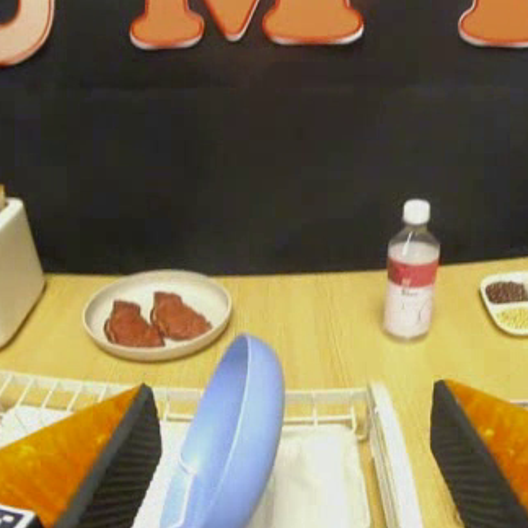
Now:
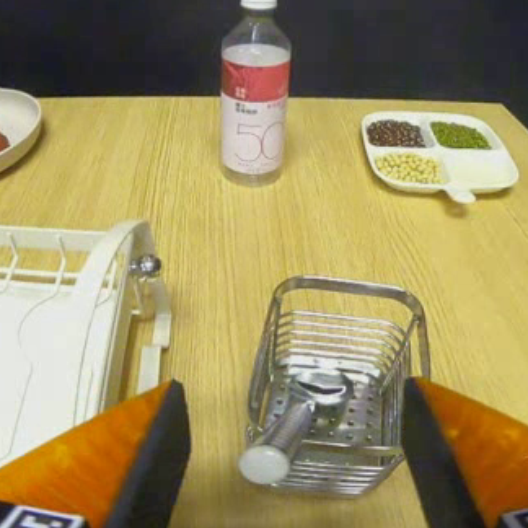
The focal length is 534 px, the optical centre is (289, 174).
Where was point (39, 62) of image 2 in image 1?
[197, 243]
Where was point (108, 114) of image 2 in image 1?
[275, 292]
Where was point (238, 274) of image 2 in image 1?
[408, 410]
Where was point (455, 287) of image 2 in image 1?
out of view
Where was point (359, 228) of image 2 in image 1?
[497, 371]
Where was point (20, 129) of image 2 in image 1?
[213, 309]
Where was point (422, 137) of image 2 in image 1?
out of view
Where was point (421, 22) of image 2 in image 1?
[513, 190]
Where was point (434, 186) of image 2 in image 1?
out of view
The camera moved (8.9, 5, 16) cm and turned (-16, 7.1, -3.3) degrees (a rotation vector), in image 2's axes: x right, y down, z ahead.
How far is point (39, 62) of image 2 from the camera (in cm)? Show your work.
In image 1: (197, 243)
Lens distortion: too large to triangulate
Estimated depth ≈ 66.3 cm
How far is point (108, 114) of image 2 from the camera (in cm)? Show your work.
In image 1: (275, 292)
Lens distortion: too large to triangulate
Estimated depth ≈ 56.4 cm
